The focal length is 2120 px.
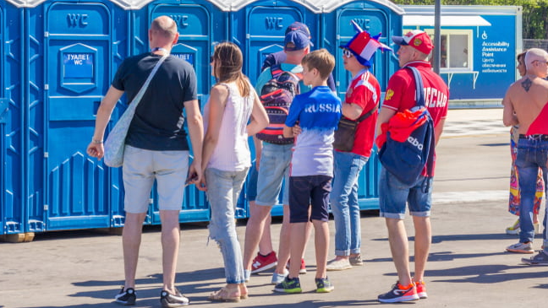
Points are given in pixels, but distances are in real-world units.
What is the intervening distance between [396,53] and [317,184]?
9.01 metres

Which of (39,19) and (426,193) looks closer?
(426,193)

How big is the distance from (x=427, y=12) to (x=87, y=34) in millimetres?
40247

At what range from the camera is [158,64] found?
13019 mm

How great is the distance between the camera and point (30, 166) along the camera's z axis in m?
18.2

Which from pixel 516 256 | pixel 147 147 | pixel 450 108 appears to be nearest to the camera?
pixel 147 147

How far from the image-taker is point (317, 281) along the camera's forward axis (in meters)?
14.1

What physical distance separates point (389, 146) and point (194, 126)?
1.36 m

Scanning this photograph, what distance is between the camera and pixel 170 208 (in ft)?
43.3

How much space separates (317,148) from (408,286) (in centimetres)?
107

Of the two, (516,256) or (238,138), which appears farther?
(516,256)

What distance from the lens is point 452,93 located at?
61952 millimetres

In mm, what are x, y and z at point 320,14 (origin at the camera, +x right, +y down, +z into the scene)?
(457, -1359, 20668)

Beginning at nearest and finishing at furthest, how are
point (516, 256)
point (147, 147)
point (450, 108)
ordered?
point (147, 147) < point (516, 256) < point (450, 108)

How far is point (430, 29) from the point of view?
2282 inches

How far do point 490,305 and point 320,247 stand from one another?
3.89ft

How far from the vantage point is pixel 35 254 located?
56.6 feet

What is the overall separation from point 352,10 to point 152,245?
13.2 ft

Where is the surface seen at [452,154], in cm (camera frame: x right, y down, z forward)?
(310, 0, 3673)

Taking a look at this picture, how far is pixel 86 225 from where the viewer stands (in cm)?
1883

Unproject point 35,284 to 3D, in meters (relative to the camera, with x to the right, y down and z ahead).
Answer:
(-1.65, 0.91, 14.78)

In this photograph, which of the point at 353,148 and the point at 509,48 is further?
the point at 509,48

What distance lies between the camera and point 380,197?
45.0 feet
